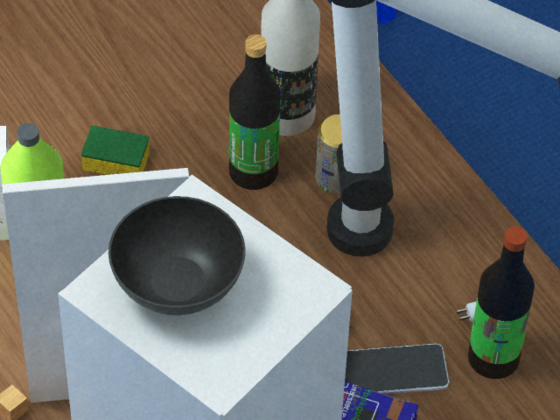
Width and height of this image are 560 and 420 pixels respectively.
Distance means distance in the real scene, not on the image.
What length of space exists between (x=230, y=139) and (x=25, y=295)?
1.715ft

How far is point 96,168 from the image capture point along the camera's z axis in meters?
3.368

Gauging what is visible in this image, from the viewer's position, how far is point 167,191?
9.082 ft

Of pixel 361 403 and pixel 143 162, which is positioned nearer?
pixel 361 403

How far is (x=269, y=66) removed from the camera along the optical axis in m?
3.313

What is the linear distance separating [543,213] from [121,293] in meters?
1.633

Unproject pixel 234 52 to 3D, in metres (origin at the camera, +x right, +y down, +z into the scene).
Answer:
(-0.074, -0.253, 3.530)

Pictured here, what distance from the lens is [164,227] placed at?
8.754 ft

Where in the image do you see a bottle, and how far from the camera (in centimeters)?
(502, 311), 303.0 centimeters

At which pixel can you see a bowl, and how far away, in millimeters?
(177, 255), 2670 millimeters

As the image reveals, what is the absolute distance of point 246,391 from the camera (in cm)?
256.1

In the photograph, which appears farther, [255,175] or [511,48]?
[255,175]

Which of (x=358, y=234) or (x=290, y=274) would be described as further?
(x=358, y=234)

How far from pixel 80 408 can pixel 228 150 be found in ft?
2.313

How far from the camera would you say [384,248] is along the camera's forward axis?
329.9cm

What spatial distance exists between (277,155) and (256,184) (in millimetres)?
56

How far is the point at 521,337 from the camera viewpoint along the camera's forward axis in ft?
10.183

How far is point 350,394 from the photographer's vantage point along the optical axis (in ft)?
10.088

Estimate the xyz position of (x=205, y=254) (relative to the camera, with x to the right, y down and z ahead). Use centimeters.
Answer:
(-9.1, 5.4, 266.6)
